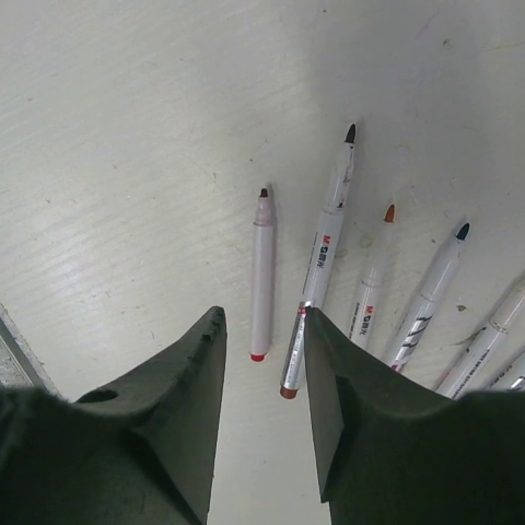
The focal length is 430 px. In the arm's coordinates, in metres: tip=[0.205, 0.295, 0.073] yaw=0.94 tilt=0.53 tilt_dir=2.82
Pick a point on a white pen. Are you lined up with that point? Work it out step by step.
White pen: pixel (329, 223)
Going straight down, the gripper lands at: (286, 261)
Error right in the image ≈ 0.020 m
Error up in the image ≈ 0.022 m
Image right, in the arm's axes = (cos(yaw), sin(yaw)) = (cos(0.94), sin(0.94)) = (0.590, 0.808)
Image up, in the arm's axes = (-sin(yaw), cos(yaw)) = (-0.808, 0.590)
Move = error right · image right + error up · image up = 0.020 · (0.590, 0.808) + 0.022 · (-0.808, 0.590) = (-0.006, 0.029) m
Target = tip + move = (0.205, 0.295) + (-0.006, 0.029) = (0.199, 0.324) m
Length of the move = √((-0.006)² + 0.029²) = 0.030 m
Lined up (within 0.02 m)? 0.030 ≥ 0.02, so no
